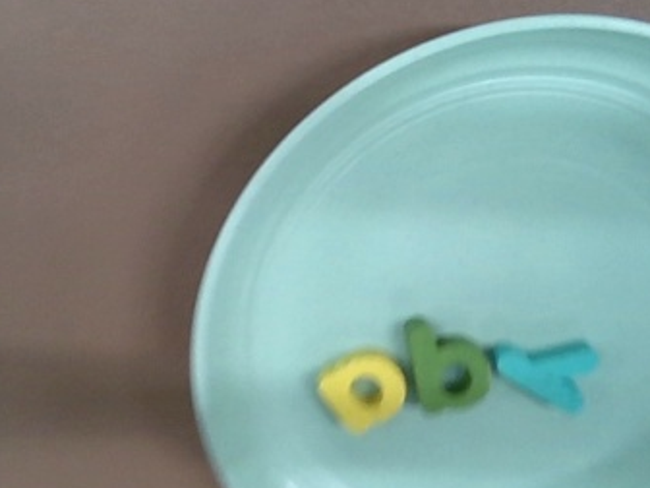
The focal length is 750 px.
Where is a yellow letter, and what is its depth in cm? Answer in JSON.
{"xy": [362, 388], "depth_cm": 24.6}
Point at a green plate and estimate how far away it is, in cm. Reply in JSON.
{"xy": [542, 181], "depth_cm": 22.3}
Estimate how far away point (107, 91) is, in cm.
21.4
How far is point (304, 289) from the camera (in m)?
0.231
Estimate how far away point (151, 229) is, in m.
0.229
